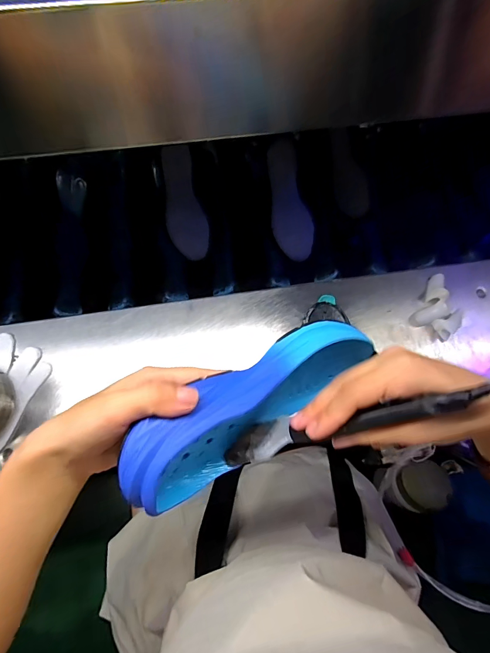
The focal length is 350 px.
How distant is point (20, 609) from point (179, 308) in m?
0.406

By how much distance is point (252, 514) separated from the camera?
421mm

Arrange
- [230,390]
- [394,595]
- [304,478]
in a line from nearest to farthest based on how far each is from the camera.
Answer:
1. [230,390]
2. [394,595]
3. [304,478]

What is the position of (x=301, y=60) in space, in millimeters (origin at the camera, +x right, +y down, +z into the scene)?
(86, -403, 531)

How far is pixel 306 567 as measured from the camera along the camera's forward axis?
27.4 cm

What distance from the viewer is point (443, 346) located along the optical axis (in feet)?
1.904

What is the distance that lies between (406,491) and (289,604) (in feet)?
1.146

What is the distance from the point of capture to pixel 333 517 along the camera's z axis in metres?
0.412

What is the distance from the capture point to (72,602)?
1139 millimetres

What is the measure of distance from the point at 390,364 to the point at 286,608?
0.174 m

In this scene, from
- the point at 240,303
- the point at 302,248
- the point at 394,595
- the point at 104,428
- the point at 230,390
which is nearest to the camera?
the point at 104,428

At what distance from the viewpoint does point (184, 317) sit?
57.5cm

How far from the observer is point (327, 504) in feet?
1.414

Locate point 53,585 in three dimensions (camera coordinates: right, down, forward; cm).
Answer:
(-61.9, 83.8, 113.2)

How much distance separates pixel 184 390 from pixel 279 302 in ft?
1.280

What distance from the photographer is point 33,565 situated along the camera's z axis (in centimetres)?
24.9

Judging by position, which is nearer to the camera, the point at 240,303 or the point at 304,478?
the point at 304,478

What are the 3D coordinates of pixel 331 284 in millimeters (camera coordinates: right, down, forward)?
(150, -74, 608)

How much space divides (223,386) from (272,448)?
0.061 metres

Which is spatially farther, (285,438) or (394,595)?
(394,595)

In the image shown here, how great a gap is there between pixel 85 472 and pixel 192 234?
0.490 meters

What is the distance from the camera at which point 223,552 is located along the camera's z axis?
37.6 centimetres

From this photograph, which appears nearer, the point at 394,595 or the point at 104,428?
the point at 104,428
